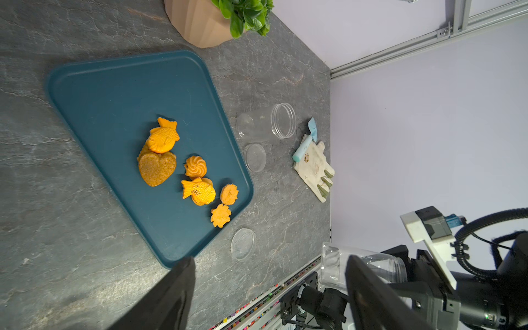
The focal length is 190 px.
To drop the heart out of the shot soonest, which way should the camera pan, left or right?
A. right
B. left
A
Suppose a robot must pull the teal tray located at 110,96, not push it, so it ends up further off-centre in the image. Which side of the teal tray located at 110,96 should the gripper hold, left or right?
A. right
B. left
B
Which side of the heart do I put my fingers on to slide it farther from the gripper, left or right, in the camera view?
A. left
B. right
B
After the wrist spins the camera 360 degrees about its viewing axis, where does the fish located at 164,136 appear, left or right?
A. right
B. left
B
